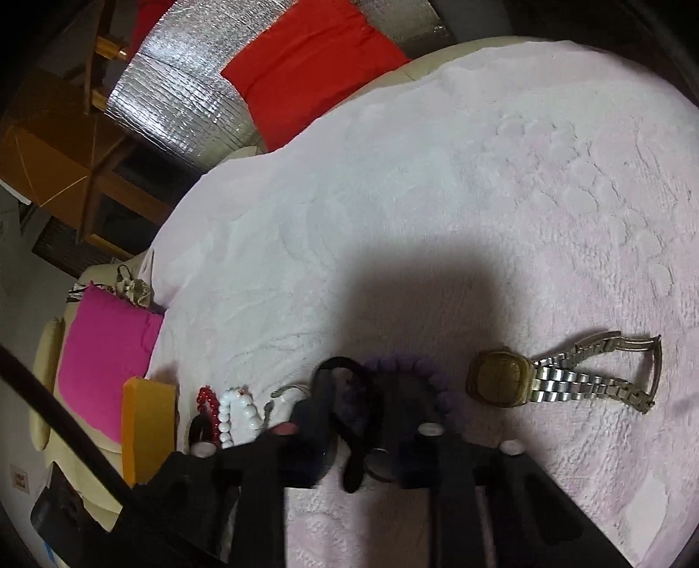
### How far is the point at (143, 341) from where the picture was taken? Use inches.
Its depth is about 19.3in.

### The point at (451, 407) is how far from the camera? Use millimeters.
Around 107mm.

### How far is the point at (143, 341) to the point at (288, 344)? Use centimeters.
About 54.8cm.

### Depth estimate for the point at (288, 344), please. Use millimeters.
184mm, roughly.

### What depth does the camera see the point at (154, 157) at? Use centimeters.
About 69.1cm from the camera.

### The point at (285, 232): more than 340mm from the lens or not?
no

